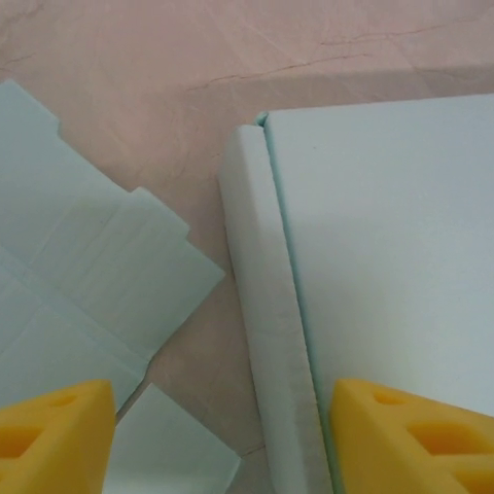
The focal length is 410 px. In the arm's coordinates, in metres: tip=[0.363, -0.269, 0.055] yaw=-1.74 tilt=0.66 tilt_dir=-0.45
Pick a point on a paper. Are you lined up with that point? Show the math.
Paper: pixel (165, 453)
Going straight down, the gripper lands at: (198, 379)
Gap right in the picture ≈ -0.011 m
Gap up in the picture ≈ -0.021 m
Picture right, in the arm's axes = (cos(yaw), sin(yaw)) = (cos(-1.74), sin(-1.74)) = (-0.168, -0.986)
Picture up, in the arm's axes = (-sin(yaw), cos(yaw)) = (0.986, -0.168)
Move = gap right * picture right + gap up * picture up = -0.011 * (-0.168, -0.986) + (-0.021) * (0.986, -0.168) = (-0.019, 0.014) m
Goal = tip + move = (0.363, -0.269) + (-0.019, 0.014) = (0.344, -0.255) m
Distance to move = sqrt((-0.019)^2 + 0.014^2) = 0.024 m
Lined up (within 0.02 m)? 0.024 >= 0.02, so no
